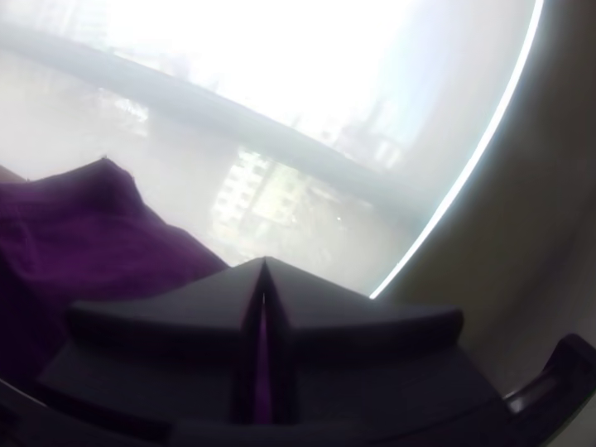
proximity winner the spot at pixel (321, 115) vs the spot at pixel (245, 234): the spot at pixel (321, 115)
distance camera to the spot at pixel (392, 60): 42.8cm
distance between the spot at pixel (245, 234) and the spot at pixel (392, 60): 44.1cm
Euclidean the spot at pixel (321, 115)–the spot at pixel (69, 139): 48.5cm
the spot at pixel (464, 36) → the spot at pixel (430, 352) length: 61.8cm
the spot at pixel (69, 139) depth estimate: 39.4cm
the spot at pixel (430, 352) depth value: 4.2cm
